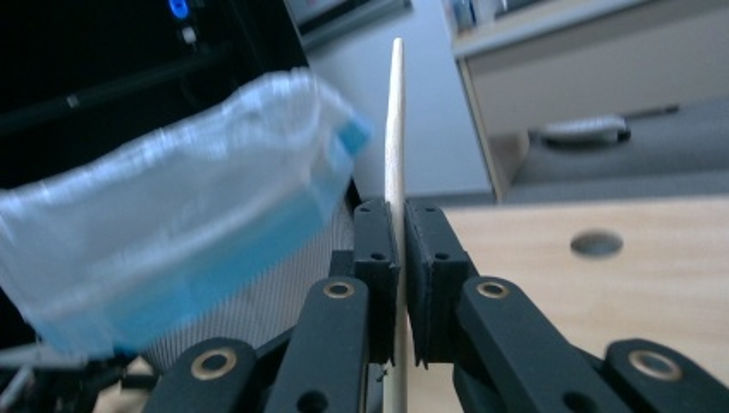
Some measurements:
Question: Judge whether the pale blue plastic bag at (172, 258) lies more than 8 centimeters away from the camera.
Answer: Yes

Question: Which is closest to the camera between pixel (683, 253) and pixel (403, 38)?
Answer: Pixel (683, 253)

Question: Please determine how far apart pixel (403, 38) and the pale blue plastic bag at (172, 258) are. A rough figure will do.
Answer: 152 centimeters

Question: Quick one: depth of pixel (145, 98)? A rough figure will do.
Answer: 130 centimeters

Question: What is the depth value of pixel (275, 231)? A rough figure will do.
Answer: 20 centimeters

